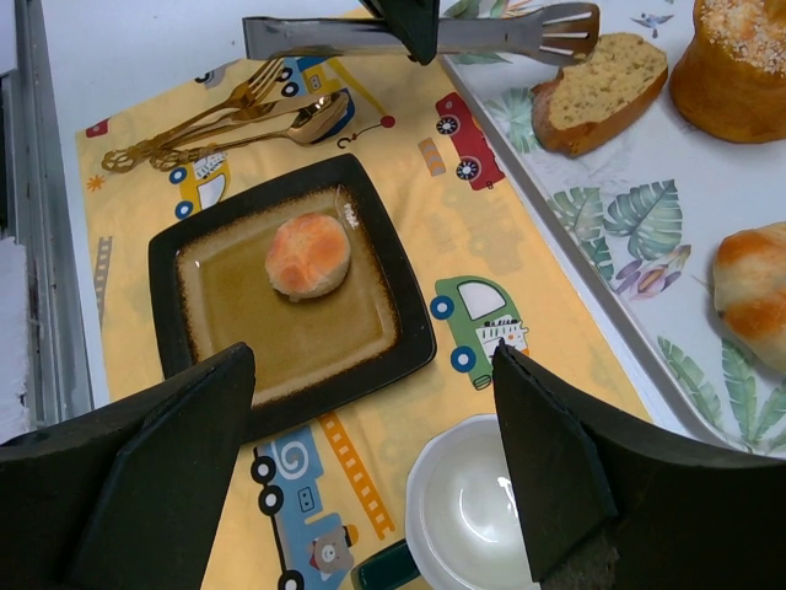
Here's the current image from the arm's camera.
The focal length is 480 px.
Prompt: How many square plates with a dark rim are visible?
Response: One plate

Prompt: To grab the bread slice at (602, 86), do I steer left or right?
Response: right

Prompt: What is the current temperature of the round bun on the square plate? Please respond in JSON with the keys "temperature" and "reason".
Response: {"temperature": null, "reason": "The temperature of the bun cannot be determined from a photo."}

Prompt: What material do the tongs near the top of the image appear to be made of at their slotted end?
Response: The slotted end of the tongs appears to be made of metal.

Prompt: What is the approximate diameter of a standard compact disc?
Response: A standard compact disc is approximately 12 centimetres in diameter.

